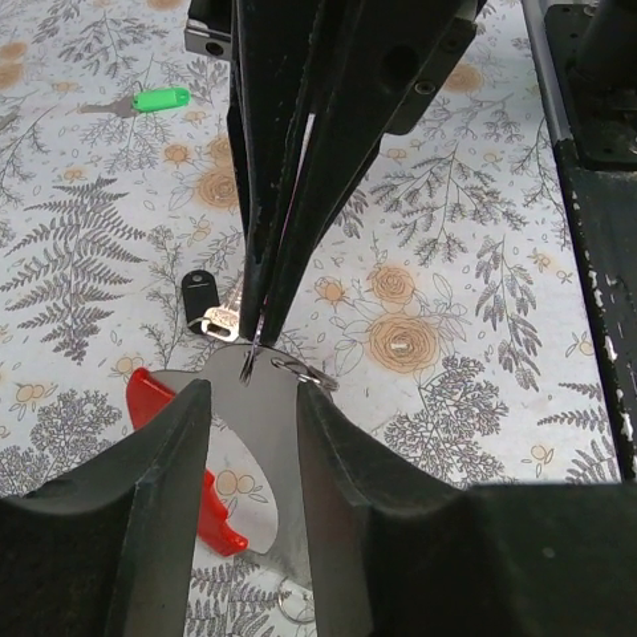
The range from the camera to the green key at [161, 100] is 42.6 centimetres.
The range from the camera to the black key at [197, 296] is 32.4 centimetres.
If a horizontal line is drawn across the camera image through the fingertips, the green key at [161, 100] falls above it.
